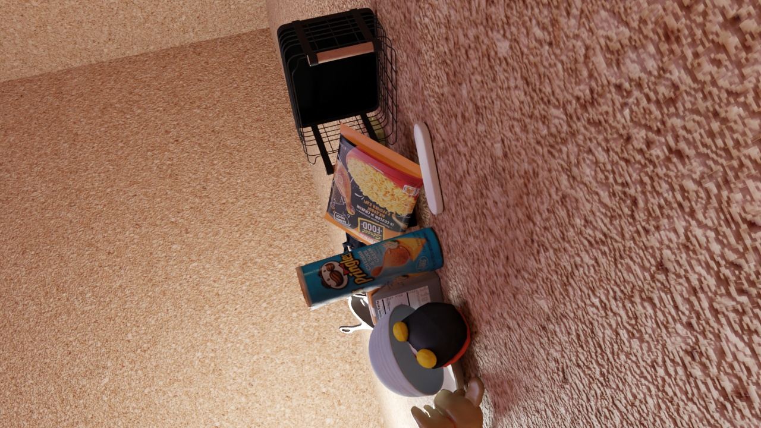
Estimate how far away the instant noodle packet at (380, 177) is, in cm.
91.4
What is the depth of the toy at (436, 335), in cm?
83.6
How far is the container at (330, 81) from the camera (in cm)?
89.9
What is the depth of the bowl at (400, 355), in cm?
88.1
